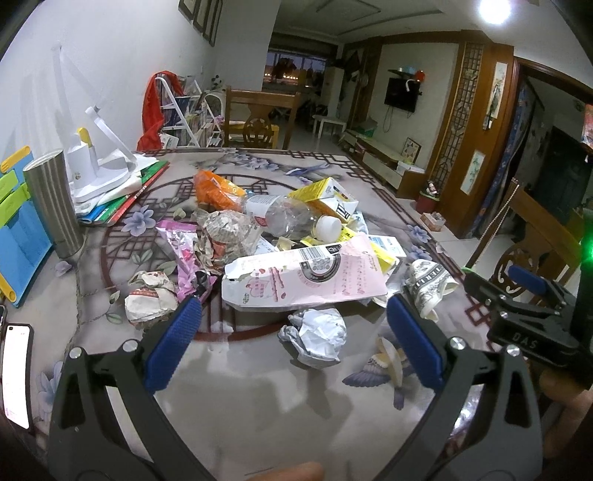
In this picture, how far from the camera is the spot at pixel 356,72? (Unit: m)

The depth is 3.759 m.

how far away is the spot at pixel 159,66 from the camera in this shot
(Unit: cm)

Depth: 81.4 cm.

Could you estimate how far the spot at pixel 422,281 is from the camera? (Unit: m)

0.279 m from the camera.

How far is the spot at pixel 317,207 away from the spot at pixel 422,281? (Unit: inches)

Estimated: 7.1 in.

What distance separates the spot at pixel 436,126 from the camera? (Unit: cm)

Looks like 222.9 cm.

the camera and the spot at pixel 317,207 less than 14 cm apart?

No.

